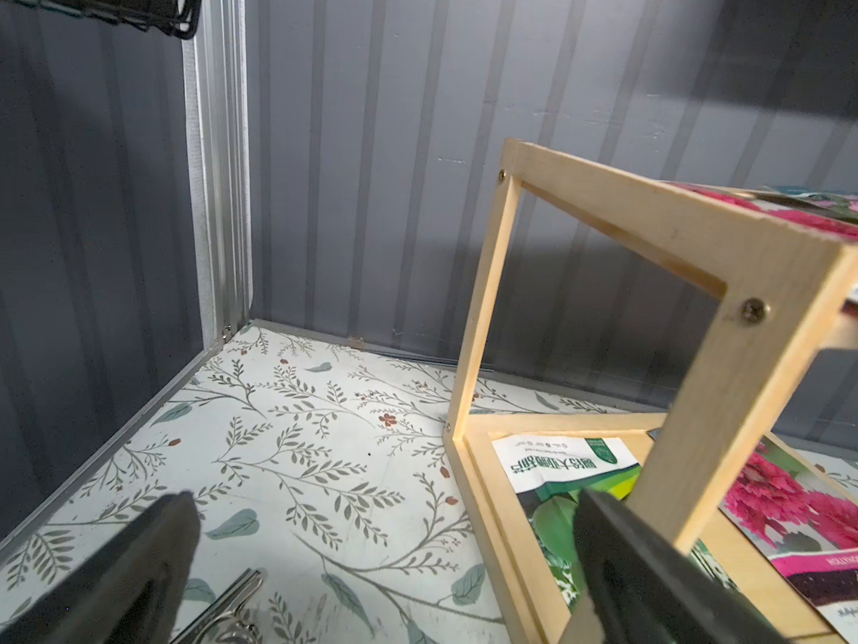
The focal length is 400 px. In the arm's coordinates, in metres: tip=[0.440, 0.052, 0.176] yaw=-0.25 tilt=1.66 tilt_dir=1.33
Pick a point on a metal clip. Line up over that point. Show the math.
Metal clip: at (227, 605)
Going straight down, the gripper lands: below the picture
Gap right in the picture ≈ -0.068 m
Gap up in the picture ≈ 0.072 m
Picture right, in the arm's axes = (cos(yaw), sin(yaw)) = (cos(-0.25), sin(-0.25)) = (0.969, -0.247)
Picture up, in the arm's axes = (-sin(yaw), cos(yaw)) = (0.247, 0.969)
Move = gap right · picture right + gap up · picture up = -0.068 · (0.969, -0.247) + 0.072 · (0.247, 0.969) = (-0.048, 0.087) m
Goal = tip + move = (0.440, 0.052) + (-0.048, 0.087) = (0.392, 0.139) m
Distance to move = √((-0.048)² + 0.087²) = 0.099 m
Lined up already (within 0.02 m)? 0.099 ≥ 0.02, so no
